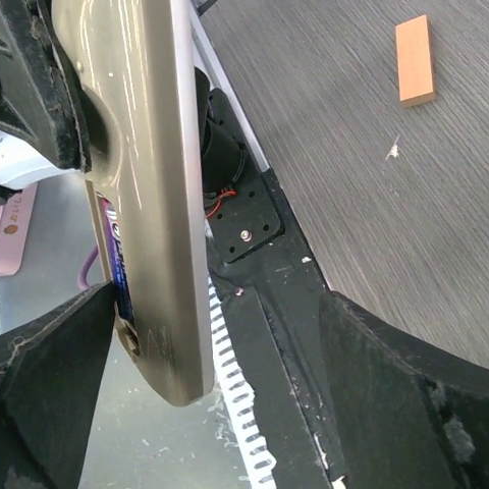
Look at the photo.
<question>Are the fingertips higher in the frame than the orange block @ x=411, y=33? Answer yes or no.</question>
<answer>no</answer>
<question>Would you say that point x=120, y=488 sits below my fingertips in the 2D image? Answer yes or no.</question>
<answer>yes</answer>
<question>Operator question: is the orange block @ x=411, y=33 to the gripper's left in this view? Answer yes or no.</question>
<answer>no</answer>
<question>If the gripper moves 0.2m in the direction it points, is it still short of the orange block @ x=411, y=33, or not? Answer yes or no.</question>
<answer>yes</answer>
